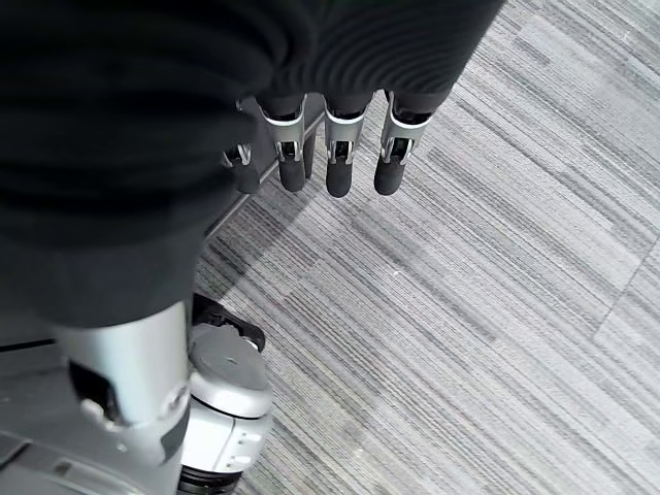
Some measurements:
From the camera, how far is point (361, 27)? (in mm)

63

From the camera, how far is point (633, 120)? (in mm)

644

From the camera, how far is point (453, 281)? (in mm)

586

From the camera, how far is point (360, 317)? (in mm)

575

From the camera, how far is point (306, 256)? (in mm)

591

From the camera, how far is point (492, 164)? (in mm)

623

